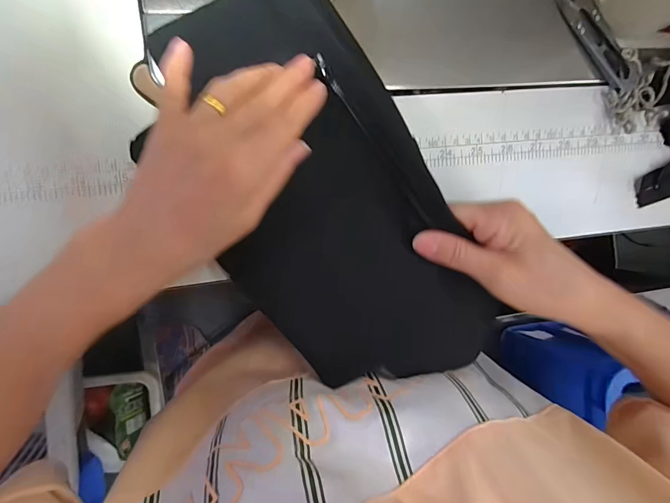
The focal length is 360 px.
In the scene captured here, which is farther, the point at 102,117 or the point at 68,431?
the point at 68,431

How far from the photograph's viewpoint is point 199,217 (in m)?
0.17

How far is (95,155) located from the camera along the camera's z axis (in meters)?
0.23

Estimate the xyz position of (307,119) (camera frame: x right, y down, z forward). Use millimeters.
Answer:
(-15, -76, 204)

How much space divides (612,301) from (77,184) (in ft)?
1.12

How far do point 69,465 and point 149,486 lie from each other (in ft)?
0.65

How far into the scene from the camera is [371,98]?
9.13 inches

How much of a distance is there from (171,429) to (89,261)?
0.445 feet

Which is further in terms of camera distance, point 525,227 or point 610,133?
point 610,133

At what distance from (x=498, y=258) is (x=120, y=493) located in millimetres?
260

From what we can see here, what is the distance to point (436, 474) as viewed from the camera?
195mm

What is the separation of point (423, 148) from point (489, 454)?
7.78 inches

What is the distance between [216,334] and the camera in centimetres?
43.2

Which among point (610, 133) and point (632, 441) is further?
point (610, 133)

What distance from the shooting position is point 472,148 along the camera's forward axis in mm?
275

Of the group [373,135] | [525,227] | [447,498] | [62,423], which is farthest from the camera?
[62,423]

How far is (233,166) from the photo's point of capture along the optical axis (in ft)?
0.57

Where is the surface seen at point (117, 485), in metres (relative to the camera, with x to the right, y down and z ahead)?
(-0.128, 0.137, 0.218)

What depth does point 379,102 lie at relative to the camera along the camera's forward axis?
231 mm

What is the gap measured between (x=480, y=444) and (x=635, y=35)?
32.1 cm

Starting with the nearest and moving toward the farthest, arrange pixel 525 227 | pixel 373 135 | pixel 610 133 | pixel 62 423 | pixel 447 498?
pixel 447 498 < pixel 525 227 < pixel 373 135 < pixel 610 133 < pixel 62 423

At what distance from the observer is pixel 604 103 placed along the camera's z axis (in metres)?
0.29

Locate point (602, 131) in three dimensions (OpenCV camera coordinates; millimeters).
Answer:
(219, -99, 294)
